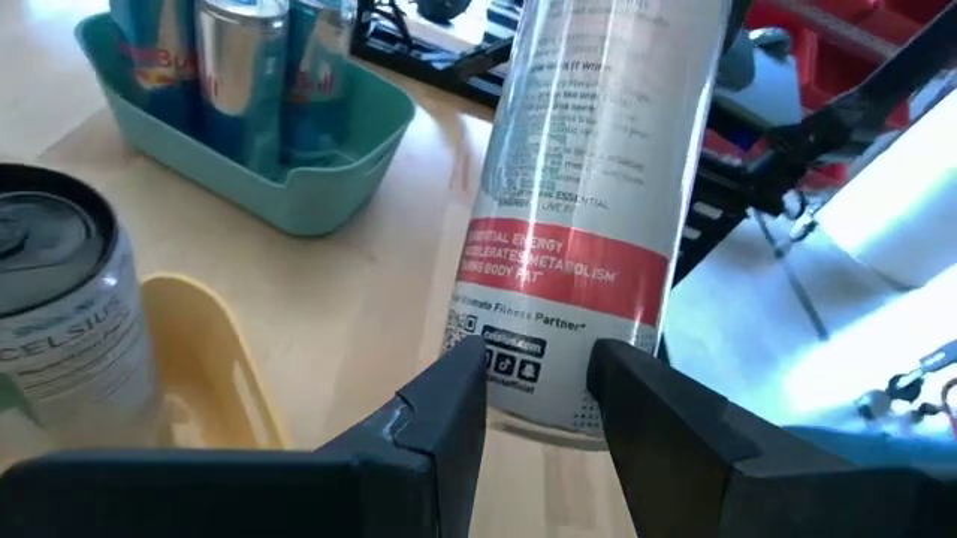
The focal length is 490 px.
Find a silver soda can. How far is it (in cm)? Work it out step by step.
Pixel: (241, 24)
Edge pixels: (202, 88), (283, 88)
Apparent span = 283 - 202 = 81 px
Actual span ~ 5.0 cm
Depth = focal length * actual span / apparent span = 490 * 5.0 / 81 = 30.2 cm
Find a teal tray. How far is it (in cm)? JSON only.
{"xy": [307, 202], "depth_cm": 32.0}
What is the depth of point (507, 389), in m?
0.104
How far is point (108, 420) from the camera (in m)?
0.155
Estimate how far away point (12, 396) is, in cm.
12.6
